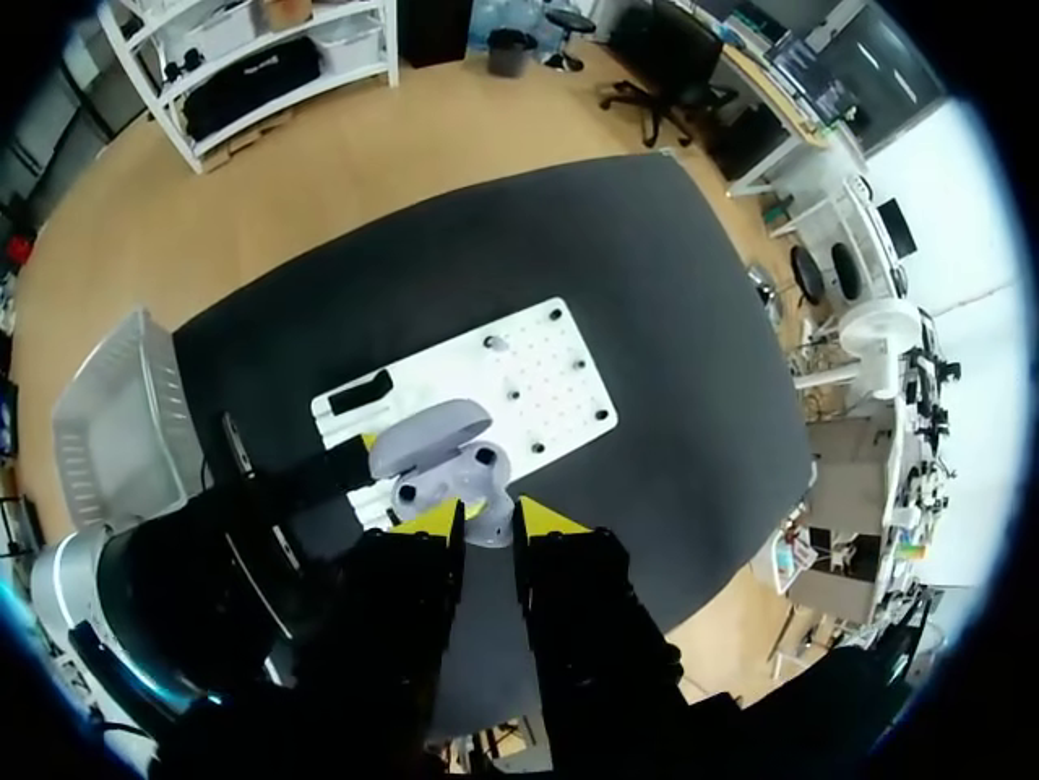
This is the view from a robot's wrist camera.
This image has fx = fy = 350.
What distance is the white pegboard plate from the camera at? 362 mm
